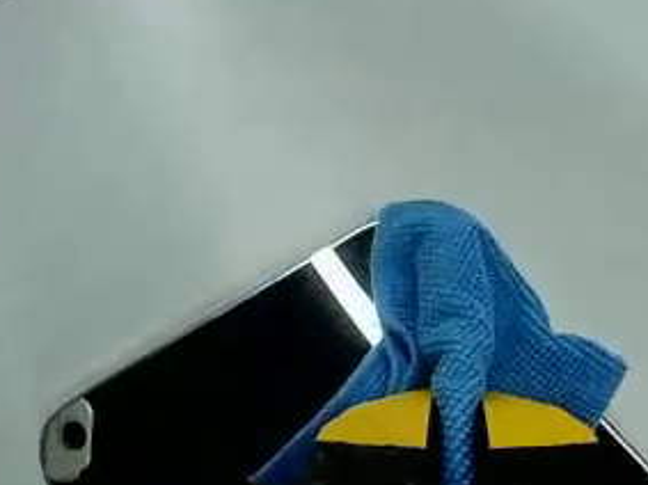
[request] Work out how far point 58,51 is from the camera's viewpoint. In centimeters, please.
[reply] 25.0cm
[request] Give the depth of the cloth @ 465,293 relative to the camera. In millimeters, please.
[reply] 119mm
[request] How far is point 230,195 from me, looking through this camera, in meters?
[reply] 0.180m
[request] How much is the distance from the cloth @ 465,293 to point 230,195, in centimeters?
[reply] 9.9cm
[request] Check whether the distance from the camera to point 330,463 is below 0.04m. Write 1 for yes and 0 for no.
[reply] 0
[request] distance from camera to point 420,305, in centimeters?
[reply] 12.5cm
